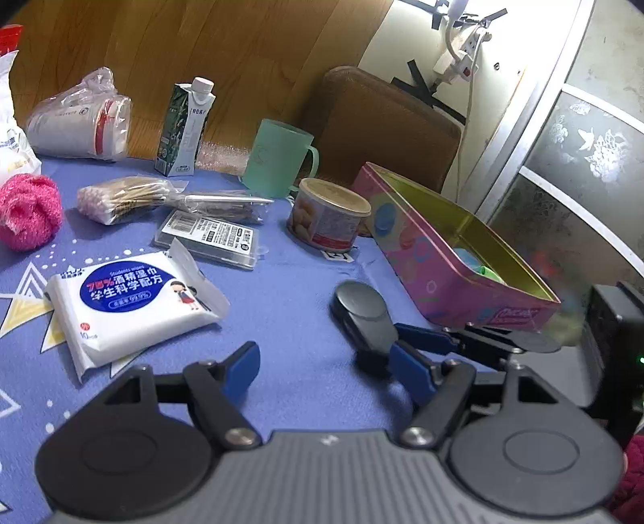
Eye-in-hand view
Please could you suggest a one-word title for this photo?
Tabletop

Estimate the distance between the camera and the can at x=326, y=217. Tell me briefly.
About 30.2 cm.

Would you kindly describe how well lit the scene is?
The scene is well lit, with the items on the table easy to see.

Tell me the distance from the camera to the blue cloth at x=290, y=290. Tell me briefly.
24.1 cm from the camera.

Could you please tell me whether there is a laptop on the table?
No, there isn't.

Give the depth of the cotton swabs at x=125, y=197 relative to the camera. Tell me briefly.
Maybe 19.9 cm.

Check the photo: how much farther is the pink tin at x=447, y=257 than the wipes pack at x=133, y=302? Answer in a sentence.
I'd say 13.5 cm.

